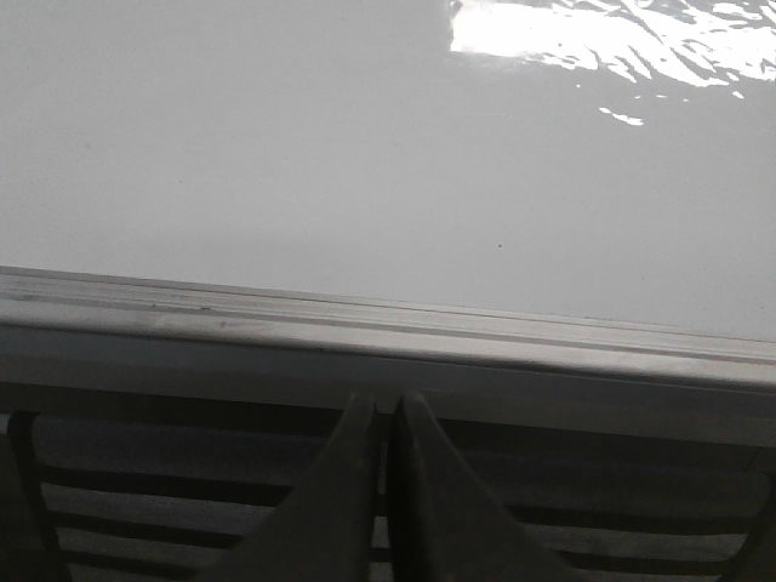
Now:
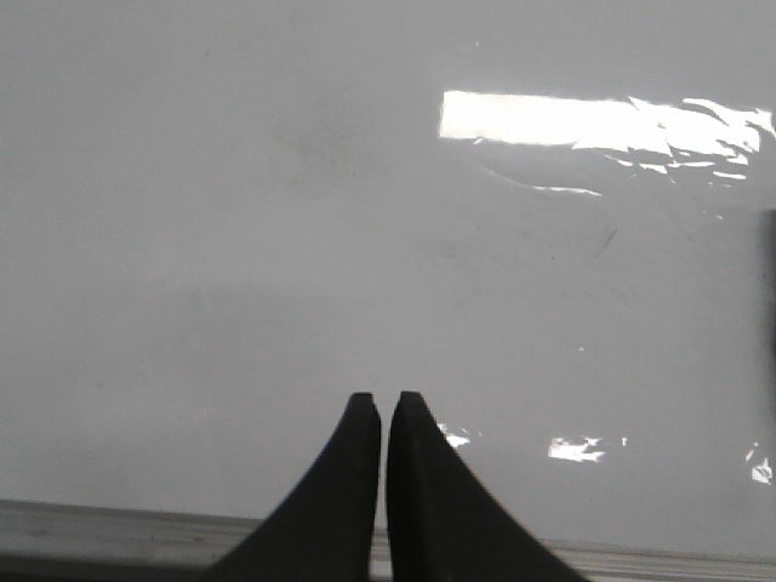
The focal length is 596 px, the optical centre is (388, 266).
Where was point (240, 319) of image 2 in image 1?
[246, 70]
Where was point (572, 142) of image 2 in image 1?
out of view
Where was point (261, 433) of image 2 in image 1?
[273, 197]
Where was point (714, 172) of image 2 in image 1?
out of view
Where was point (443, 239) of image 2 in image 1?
out of view
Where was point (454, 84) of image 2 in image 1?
out of view
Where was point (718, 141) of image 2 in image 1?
out of view
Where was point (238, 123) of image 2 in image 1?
out of view
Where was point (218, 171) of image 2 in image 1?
out of view
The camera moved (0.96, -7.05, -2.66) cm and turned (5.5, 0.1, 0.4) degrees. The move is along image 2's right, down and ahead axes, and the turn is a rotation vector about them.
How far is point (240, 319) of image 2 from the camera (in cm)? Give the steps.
Same point in image 1: (246, 70)
Lens distortion: small
Corrected for the turn = (246, 70) rotated by (-5.5, -0.1, -0.4) degrees = (247, 133)
Disparity in y = 133 - 319 = -186 px
Pixels from centre = 133 - 266 = -133 px
Depth = (focal length * move down - pixels from centre * move ahead) / disparity = (596 * (-7.05) - (-133) * (-2.66)) / (-186) = (-4201.8 - 353.78) / (-186) = -4555.58 / (-186) = 24.5 cm
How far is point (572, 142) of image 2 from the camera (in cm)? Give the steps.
Same point in image 1: out of view, so can't triangulate
Depth by eye ≈ 26.5 cm
